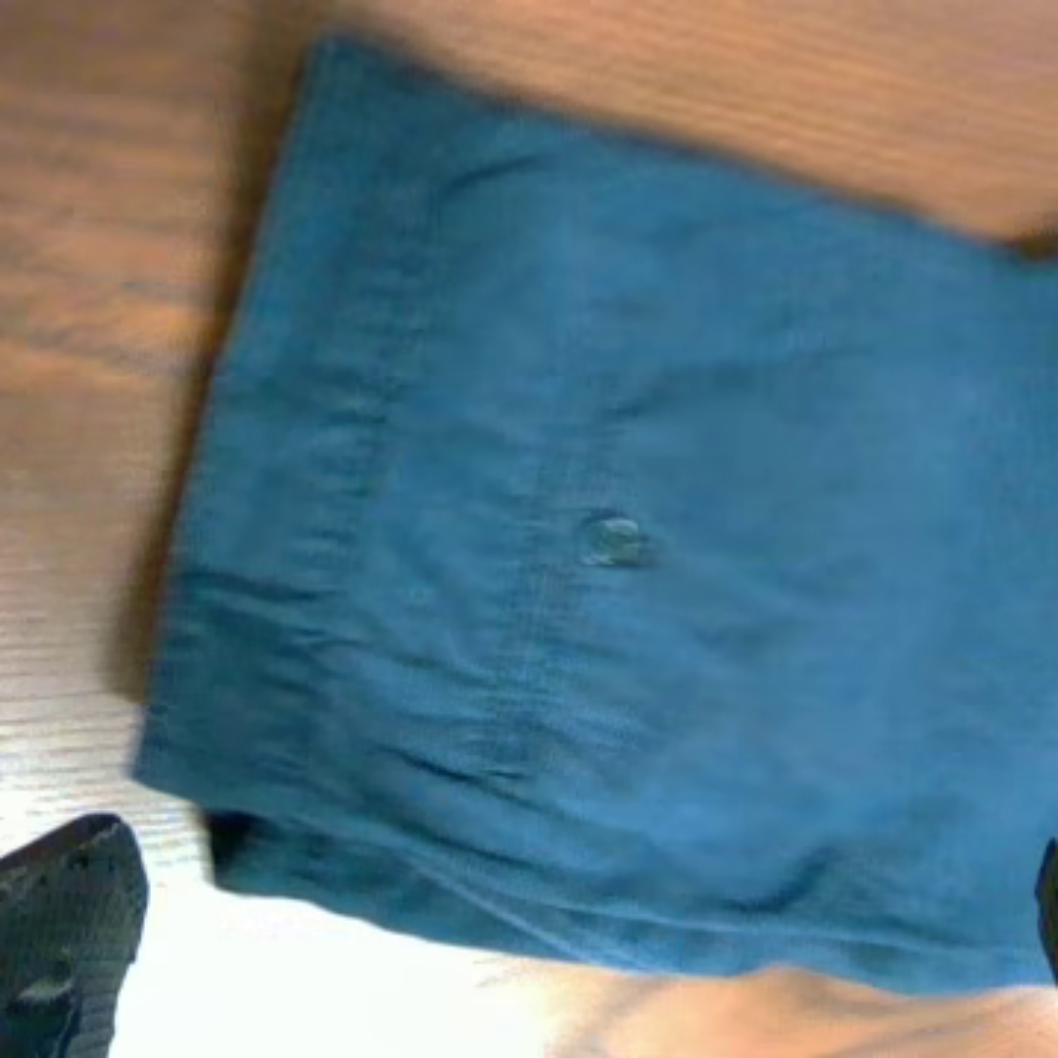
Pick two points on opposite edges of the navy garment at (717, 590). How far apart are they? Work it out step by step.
Actual span ≈ 25.6 cm
Opposite edges: (620, 966), (821, 192)
Span in pixels = √((821 - 620)² + (966 - 192)²) = 800 px
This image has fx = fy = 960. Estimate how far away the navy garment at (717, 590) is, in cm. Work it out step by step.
Distance = focal length · actual span / span in pixels = 960 · 25.6 / 800 = 30.7 cm
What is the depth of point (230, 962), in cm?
25.5
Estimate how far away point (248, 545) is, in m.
0.238
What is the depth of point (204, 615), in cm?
23.3
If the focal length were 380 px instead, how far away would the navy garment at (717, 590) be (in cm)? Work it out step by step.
Distance = focal length · actual span / span in pixels = 380 · 25.6 / 800 = 12.2 cm
